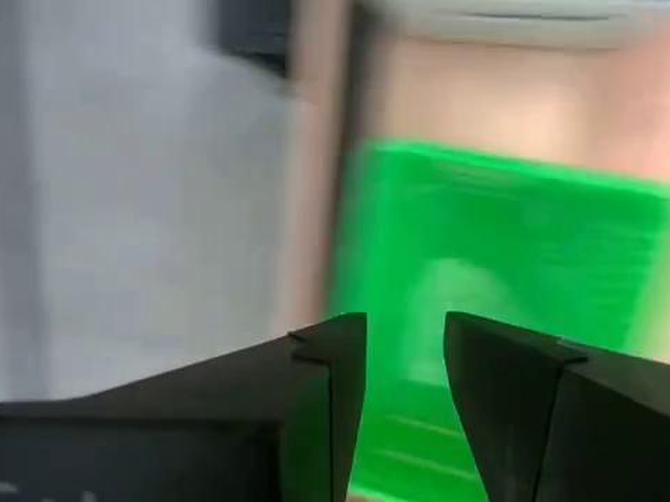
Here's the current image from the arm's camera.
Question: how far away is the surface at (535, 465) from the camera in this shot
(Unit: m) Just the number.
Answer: 0.06

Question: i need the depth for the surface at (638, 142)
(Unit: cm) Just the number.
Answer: 19

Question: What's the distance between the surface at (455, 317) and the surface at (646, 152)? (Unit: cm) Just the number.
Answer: 16

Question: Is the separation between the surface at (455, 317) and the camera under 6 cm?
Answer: no

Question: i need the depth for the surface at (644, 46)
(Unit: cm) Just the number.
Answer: 19

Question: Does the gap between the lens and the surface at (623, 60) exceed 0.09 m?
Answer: yes

